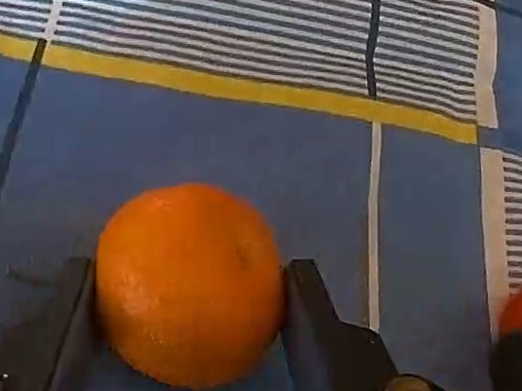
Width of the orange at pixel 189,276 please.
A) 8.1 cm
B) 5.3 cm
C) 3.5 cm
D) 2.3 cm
C
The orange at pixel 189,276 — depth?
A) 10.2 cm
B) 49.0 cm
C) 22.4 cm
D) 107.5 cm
A
